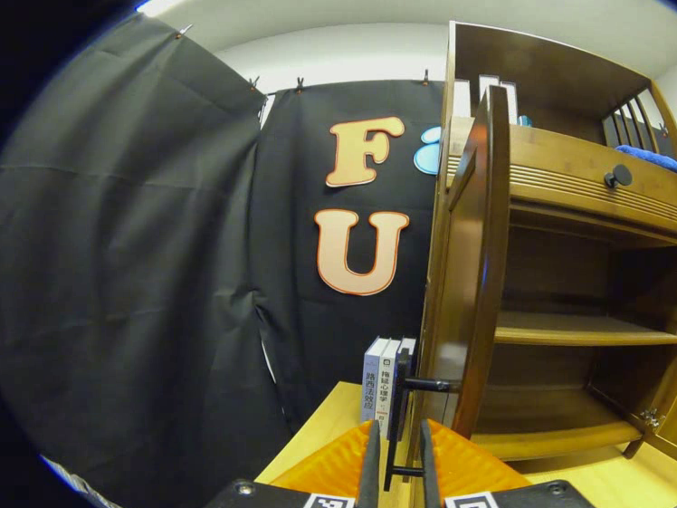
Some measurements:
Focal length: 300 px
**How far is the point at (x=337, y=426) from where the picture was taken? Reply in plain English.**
Depth: 580 mm.

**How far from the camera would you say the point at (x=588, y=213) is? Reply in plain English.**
Roughly 306 mm.

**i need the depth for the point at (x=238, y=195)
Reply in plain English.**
Maybe 988 mm.

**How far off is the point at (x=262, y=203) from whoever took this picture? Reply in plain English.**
The camera is 1044 mm from the point at (x=262, y=203).

